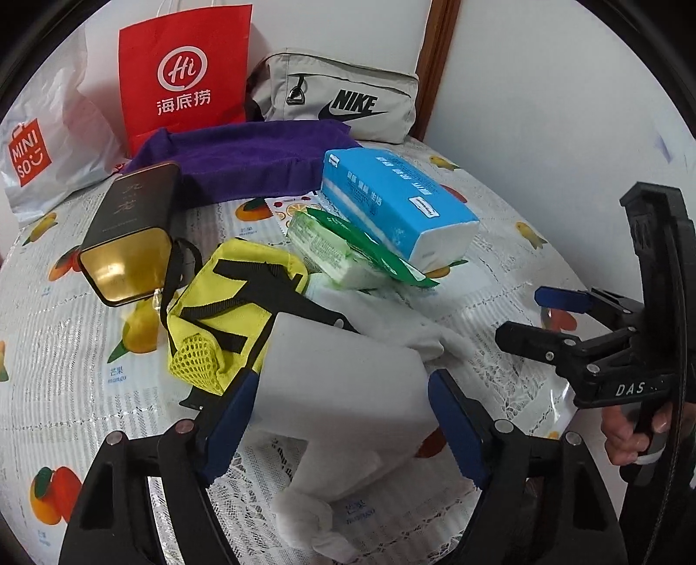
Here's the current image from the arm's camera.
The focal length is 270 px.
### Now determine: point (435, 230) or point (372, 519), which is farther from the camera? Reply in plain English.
Point (435, 230).

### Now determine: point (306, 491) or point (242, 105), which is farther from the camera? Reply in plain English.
Point (242, 105).

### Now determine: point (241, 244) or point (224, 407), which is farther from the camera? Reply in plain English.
Point (241, 244).

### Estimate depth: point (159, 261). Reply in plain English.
Estimated at 15.7 centimetres.

